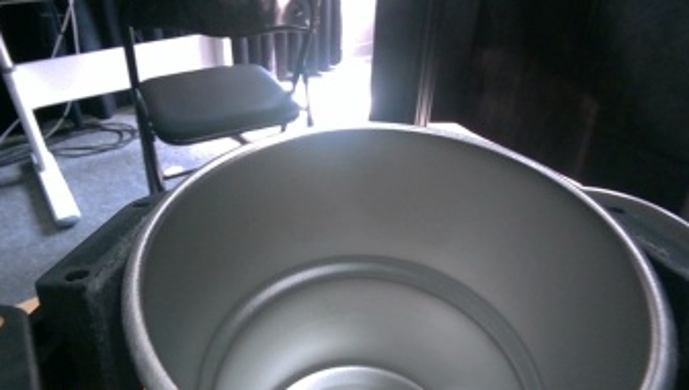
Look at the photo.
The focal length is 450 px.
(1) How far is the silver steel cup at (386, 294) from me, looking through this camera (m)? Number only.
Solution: 0.102
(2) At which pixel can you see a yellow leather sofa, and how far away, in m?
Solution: No yellow leather sofa in view
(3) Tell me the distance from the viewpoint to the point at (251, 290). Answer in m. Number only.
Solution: 0.092
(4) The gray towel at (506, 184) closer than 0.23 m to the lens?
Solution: Not in the image
